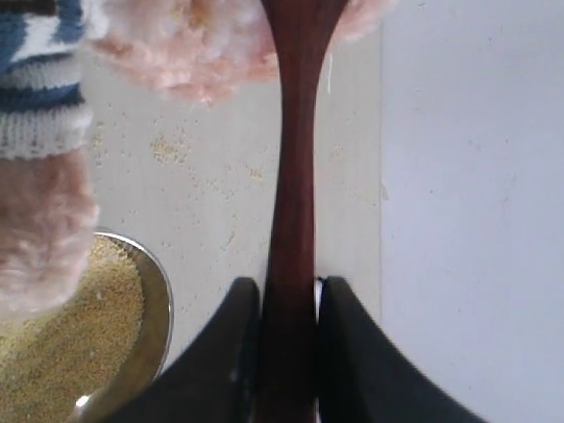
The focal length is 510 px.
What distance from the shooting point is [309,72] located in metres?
0.118

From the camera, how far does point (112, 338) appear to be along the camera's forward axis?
1.072 ft

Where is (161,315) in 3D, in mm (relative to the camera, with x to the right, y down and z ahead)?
(-75, 64, 327)

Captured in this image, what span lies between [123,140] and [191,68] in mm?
182

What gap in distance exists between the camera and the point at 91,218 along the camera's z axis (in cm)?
15.5

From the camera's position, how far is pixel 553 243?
20.68 inches

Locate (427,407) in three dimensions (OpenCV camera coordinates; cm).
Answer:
(1.9, 2.6, 7.0)

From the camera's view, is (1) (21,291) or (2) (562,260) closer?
(1) (21,291)

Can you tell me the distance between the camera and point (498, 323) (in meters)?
0.595

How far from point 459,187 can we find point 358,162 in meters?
0.116

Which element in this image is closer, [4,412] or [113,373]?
[4,412]

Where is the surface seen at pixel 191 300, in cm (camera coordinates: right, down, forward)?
(-7.4, 7.2, 42.7)

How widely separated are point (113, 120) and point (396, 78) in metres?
0.357

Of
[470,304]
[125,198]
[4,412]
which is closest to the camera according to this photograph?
[4,412]

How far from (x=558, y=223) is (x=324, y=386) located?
494 mm

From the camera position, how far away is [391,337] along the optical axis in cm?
71.2

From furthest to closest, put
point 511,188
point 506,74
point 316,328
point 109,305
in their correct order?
point 511,188 > point 506,74 > point 109,305 > point 316,328

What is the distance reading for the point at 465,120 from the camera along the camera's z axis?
1.783ft

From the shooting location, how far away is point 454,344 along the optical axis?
2.119ft

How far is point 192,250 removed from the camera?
41.6 centimetres

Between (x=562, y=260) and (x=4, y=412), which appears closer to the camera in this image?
(x=4, y=412)

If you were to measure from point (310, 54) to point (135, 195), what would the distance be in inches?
10.61

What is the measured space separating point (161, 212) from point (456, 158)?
34.1 cm
